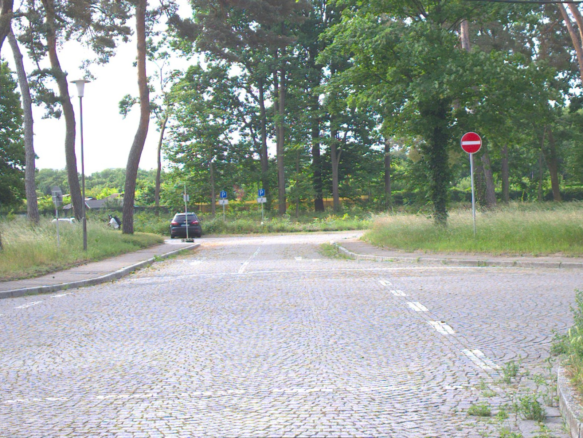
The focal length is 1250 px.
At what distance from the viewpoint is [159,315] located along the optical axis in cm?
1757

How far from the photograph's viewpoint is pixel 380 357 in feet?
39.7

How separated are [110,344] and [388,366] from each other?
3965 mm

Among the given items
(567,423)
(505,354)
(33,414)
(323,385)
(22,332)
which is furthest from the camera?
(22,332)

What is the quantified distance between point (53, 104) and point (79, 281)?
69.8 feet

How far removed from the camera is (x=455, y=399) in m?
9.58

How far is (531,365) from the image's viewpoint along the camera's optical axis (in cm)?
1080

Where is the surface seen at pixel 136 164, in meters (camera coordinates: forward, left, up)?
(55.94, 6.92, 2.40)

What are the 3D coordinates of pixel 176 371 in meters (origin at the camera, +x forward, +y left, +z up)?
(11.59, 1.06, -1.40)

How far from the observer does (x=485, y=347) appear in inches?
506

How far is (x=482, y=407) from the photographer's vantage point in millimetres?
9322

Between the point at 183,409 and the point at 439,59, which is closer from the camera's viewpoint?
the point at 183,409

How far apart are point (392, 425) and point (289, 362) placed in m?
3.51

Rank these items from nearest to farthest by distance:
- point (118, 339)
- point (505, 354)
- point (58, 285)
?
point (505, 354) < point (118, 339) < point (58, 285)

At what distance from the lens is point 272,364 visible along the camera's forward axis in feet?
39.2

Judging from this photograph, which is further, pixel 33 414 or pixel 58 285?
pixel 58 285

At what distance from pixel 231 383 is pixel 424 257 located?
2369 cm

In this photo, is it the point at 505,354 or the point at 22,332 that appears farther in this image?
the point at 22,332

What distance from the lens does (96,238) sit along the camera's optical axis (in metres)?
38.4

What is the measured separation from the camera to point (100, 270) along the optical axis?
31804 mm

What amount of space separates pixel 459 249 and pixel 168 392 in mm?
25566

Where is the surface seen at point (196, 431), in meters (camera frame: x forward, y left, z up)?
(8.42, 0.64, -1.42)

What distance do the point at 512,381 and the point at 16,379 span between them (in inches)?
177
